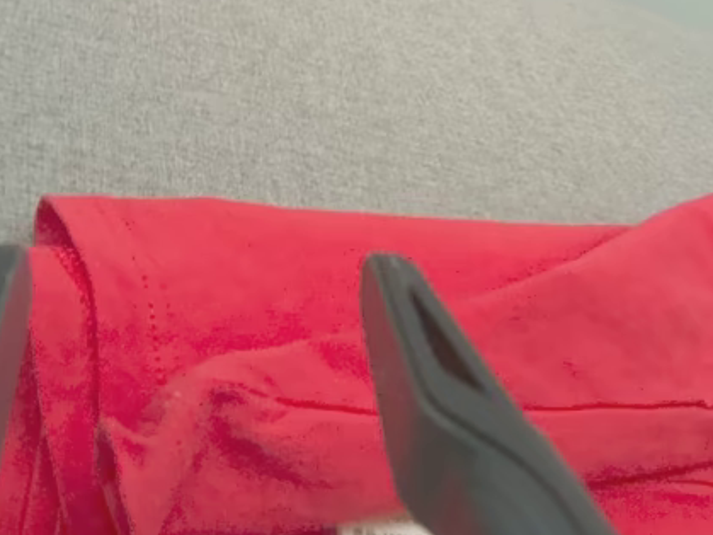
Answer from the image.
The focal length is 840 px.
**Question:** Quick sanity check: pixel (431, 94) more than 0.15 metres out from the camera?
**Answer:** yes

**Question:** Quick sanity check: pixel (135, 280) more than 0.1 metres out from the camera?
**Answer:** yes

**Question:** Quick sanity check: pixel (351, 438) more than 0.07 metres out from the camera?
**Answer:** yes

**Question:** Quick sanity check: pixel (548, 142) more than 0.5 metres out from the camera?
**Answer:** no

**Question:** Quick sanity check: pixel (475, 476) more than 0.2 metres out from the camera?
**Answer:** no

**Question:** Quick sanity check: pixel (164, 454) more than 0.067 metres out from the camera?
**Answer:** yes

